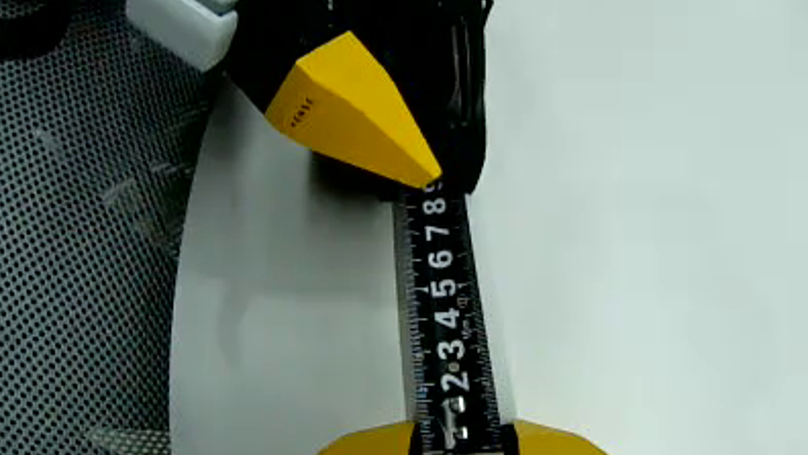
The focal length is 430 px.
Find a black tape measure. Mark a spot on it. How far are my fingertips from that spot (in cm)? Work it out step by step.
Where the fingertips would meet: pixel (476, 402), depth ~ 12.5 cm
Black tape measure: pixel (443, 331), depth ~ 11.7 cm
Forward = object depth - fingertip depth = 11.7 - 12.5 = -0.8 cm
Right of the fingertips ~ -1.0 cm
Down from the fingertips ~ -2.6 cm
Total distance = sqrt(forward**2 + right**2 + down**2) = sqrt((-0.8)**2 + (-1.0)**2 + (-2.6)**2) = 2.9 cm
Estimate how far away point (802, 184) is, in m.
0.16
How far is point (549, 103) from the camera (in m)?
0.18
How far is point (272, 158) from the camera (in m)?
0.17
